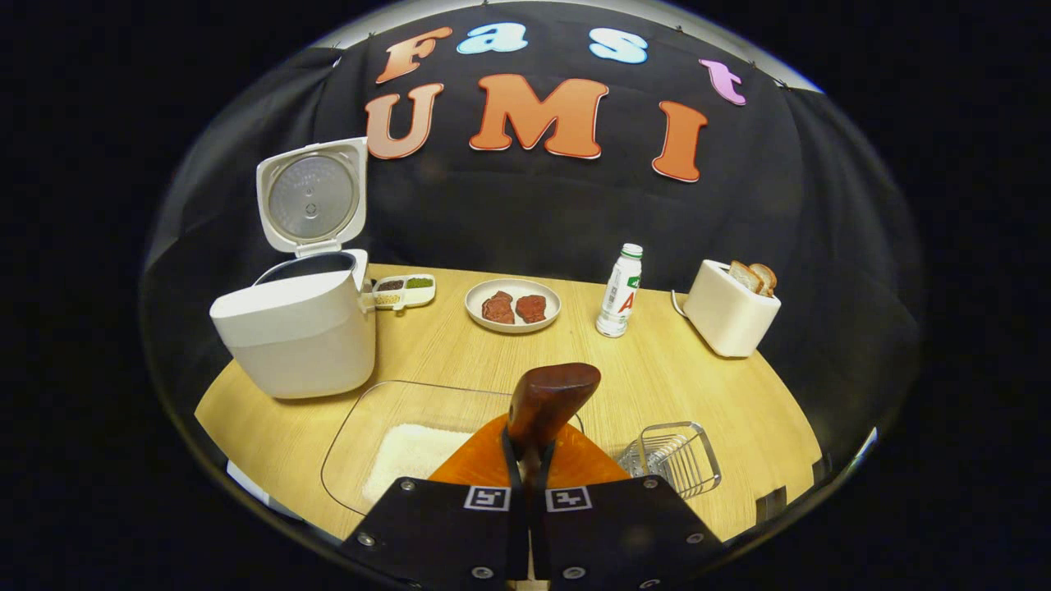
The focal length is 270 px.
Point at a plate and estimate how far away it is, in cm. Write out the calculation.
Position in the image: (520, 288)
Edge pixels: (465, 305), (560, 305)
Size in the image = 560 - 465 = 95 px
Real size ≈ 20.5 cm
Depth = focal length · real size / size in the image = 270 · 20.5 / 95 = 58.3 cm
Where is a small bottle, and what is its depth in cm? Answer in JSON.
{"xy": [621, 286], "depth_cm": 44.2}
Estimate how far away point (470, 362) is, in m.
0.411
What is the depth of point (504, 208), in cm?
72.7
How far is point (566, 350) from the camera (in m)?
0.453
